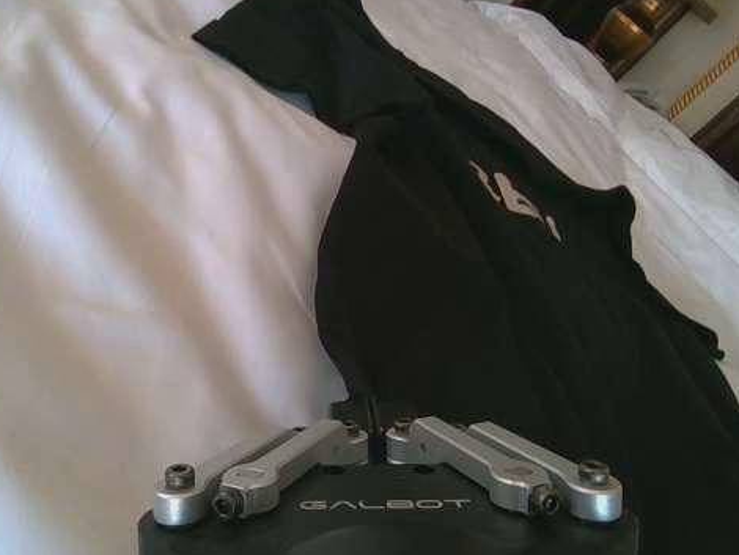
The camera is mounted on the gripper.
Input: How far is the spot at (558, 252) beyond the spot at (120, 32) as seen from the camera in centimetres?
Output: by 19.2 cm
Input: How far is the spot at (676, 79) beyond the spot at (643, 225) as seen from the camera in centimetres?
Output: by 158.1 cm
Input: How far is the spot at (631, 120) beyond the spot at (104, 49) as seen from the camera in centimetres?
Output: by 114.4 cm
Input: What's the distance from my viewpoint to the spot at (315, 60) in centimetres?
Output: It's 44.4 cm away.
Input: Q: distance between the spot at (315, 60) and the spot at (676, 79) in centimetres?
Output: They're about 253.2 cm apart.
